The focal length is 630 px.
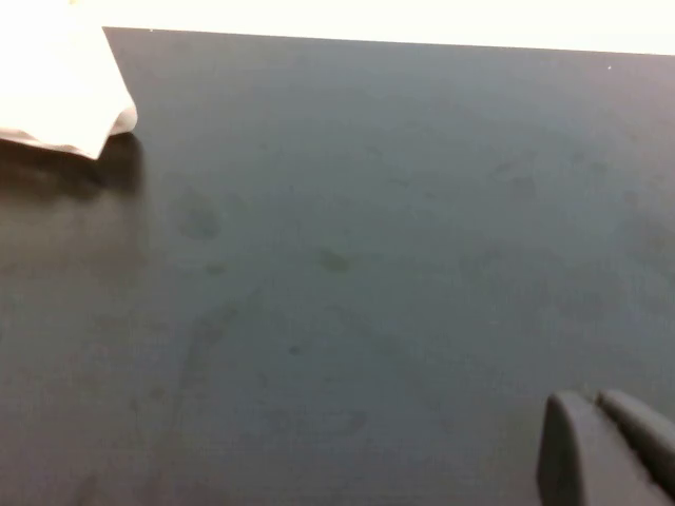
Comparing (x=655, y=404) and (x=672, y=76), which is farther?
(x=672, y=76)

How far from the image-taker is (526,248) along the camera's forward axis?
330 mm

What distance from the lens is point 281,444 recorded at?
0.23 metres

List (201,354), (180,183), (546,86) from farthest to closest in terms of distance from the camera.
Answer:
(546,86) > (180,183) > (201,354)

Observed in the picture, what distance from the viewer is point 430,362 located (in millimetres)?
269

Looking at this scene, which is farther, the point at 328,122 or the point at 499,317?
the point at 328,122

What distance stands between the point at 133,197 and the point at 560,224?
22.8cm

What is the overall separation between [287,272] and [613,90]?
1.054ft

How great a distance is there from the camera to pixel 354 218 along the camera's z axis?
13.07 inches

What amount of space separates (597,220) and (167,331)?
240 millimetres

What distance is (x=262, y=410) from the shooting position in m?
0.24

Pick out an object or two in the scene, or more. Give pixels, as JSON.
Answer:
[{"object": "case", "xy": [63, 95]}]

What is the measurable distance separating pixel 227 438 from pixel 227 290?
74 millimetres

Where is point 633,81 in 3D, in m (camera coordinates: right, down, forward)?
(0.234, -0.137, 0.492)

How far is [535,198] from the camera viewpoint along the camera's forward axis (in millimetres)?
364

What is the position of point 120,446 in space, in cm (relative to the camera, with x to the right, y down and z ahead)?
(-7.3, 6.6, 22.6)

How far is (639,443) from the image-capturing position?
95 mm

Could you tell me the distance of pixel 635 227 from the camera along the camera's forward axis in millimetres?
354
